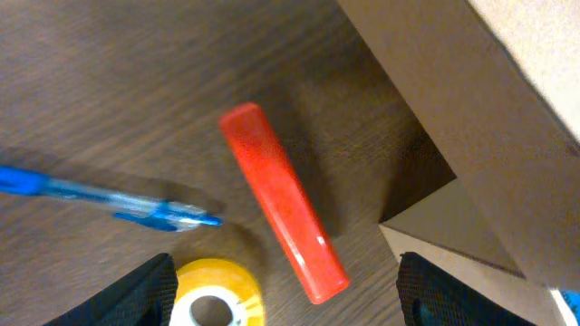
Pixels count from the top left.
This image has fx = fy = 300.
<question>After a quarter turn clockwise of the image, which of the red tube or the yellow tape roll lies closer to the right edge? Answer in JSON.</question>
<answer>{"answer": "the red tube"}</answer>
<question>If the items were numbered upward starting from the bottom of the picture, which of the yellow tape roll or the red tube gets the larger number? Answer in JSON.</question>
<answer>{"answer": "the red tube"}</answer>
